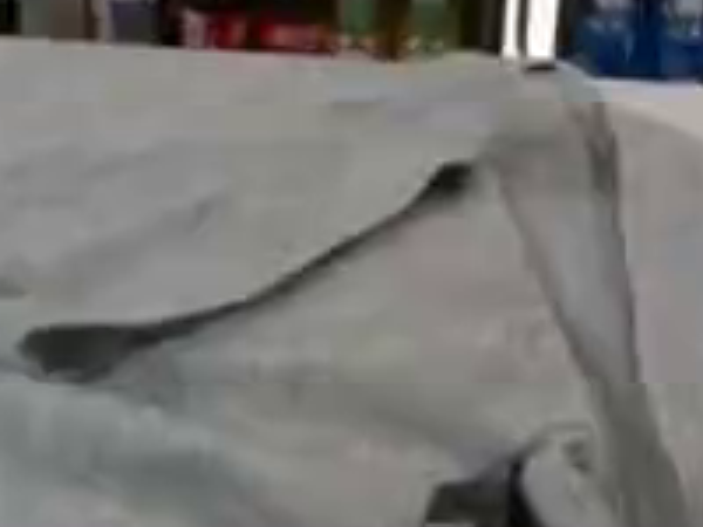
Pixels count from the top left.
### Figure out the depth difference between the fabric at x=191, y=300 and the closer point x=360, y=479
4.8 centimeters

### Figure out the depth difference between point x=142, y=233 and the closer point x=240, y=391
4.7 centimeters

### Does point x=490, y=328 sit beyond the 15 centimeters mark from the camera? Reply YES or NO.
YES

### Report the point-to-point distance between the fabric at x=191, y=300 and point x=458, y=149.
9.1 centimeters

### closer to camera: point x=458, y=149 or point x=434, y=349?
Point x=434, y=349

### Can you tell how far point x=57, y=240 is from the camera?
29.0 centimeters

### How distant is point x=240, y=391 from point x=490, y=328?
5.6 centimeters

